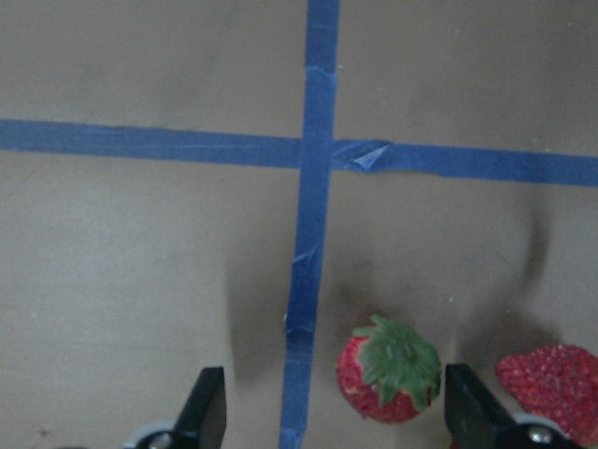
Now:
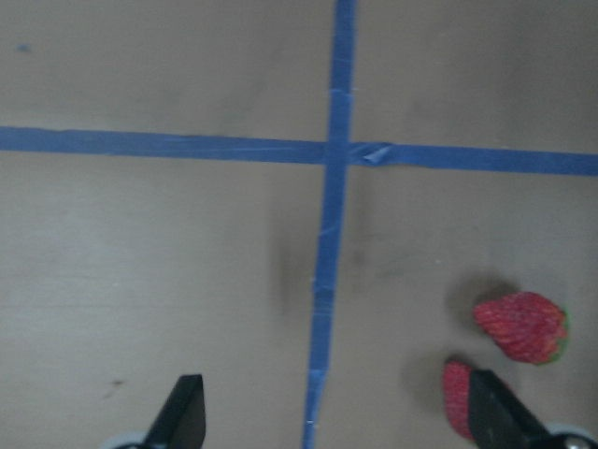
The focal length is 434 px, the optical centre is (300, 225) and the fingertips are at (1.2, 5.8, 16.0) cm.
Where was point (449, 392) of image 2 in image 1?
out of view
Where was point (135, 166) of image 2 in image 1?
[49, 166]
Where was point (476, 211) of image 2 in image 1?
[503, 236]
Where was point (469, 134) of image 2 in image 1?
[497, 131]
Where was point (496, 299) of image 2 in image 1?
[528, 353]
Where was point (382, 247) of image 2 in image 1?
[377, 279]
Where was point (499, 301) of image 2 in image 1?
[532, 357]
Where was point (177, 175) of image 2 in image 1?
[105, 179]
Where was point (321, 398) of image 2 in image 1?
out of view
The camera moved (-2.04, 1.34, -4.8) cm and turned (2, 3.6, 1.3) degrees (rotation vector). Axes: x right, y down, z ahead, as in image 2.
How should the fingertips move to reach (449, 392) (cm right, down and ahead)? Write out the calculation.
Same point in image 1: out of view, so can't triangulate
Depth ≈ 19.7 cm
Right of the camera = (x − centre x) × depth / focal length = (449 − 300) × 19.7 / 434 = 6.8 cm
Down from the camera = (y − centre y) × depth / focal length = (392 − 225) × 19.7 / 434 = 7.6 cm
Offset = (right, down, depth) − fingertips = (6.8, 7.6, 19.7) − (1.2, 5.8, 16.0) = (5.6, 1.8, 3.7) cm
Would the fingertips close on that exact spot? no
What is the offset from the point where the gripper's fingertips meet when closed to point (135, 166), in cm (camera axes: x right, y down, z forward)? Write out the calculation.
Same point in image 1: (49, 166)
Lens distortion: small
Corrected for the turn = (49, 166) rotated by (-2, -3.6, -1.3) degrees = (11, 186)
Disparity in x = 11 − 135 = -124 px
Pixels from centre = 11 − 300 = -289 px
Depth = (focal length × move right − pixels from centre × move ahead) / disparity = (434 × (-2.04) − (-289) × (-4.8)) / (-124) = (-885.36 − 1387.2) / (-124) = -2272.56 / (-124) = 18.3 cm
Right of the camera = (x − centre x) × depth / focal length = (135 − 300) × 18.3 / 434 = -7.0 cm
Down from the camera = (y − centre y) × depth / focal length = (166 − 225) × 18.3 / 434 = -2.5 cm
Offset = (right, down, depth) − fingertips = (-7.0, -2.5, 18.3) − (1.2, 5.8, 16.0) = (-8.2, -8.3, 2.3) cm
Would the fingertips close on that exact spot? no
